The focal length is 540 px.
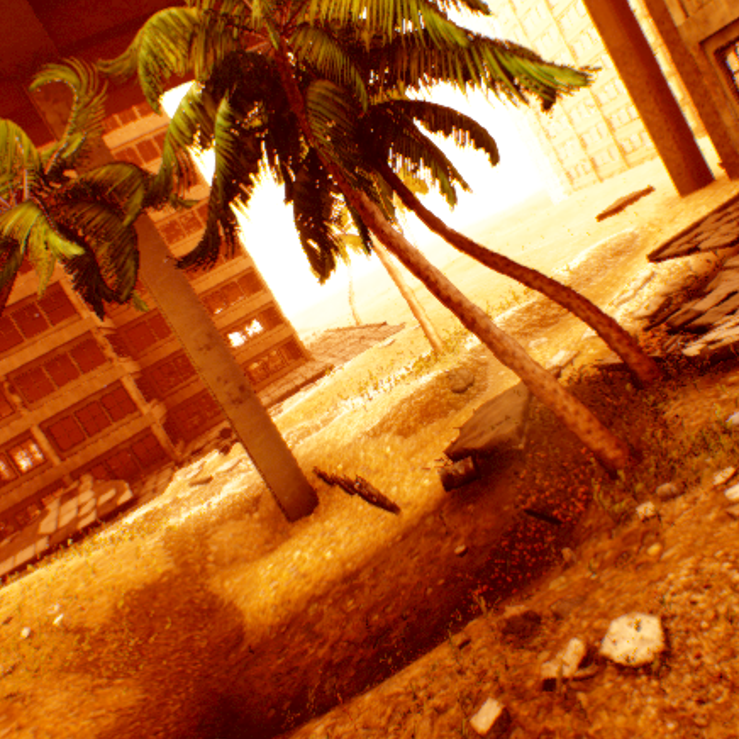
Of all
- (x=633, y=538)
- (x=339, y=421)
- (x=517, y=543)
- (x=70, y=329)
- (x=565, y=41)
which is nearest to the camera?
(x=633, y=538)

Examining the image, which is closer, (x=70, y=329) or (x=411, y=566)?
(x=411, y=566)

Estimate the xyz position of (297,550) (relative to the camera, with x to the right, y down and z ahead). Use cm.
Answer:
(-209, 519, 1652)

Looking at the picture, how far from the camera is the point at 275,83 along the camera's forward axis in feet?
35.0

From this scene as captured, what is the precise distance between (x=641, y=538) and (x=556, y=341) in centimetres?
1447

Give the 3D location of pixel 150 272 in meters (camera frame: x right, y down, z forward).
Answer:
(-6.89, -3.14, 16.93)

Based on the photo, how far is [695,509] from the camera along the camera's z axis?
623 centimetres

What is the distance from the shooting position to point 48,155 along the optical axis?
963 centimetres

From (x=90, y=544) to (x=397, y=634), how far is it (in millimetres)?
17936

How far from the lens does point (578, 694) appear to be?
460 centimetres

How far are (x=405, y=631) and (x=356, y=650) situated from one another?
1.14 meters

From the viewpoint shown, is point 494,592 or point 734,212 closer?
point 494,592

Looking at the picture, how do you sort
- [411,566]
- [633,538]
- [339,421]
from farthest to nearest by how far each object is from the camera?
1. [339,421]
2. [411,566]
3. [633,538]

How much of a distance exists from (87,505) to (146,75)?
23.9m

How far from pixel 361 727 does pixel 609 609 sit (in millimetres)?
2754

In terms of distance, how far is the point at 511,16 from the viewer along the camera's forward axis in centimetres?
6137

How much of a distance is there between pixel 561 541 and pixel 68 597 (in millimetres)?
14381

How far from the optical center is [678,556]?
18.0 feet

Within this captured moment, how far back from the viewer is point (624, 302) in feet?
60.8

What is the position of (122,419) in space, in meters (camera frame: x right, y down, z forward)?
(-13.28, 2.54, 29.86)

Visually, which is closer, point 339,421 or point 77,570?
point 77,570

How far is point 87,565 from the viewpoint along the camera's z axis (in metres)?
18.4

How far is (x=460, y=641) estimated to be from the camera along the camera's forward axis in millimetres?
6263
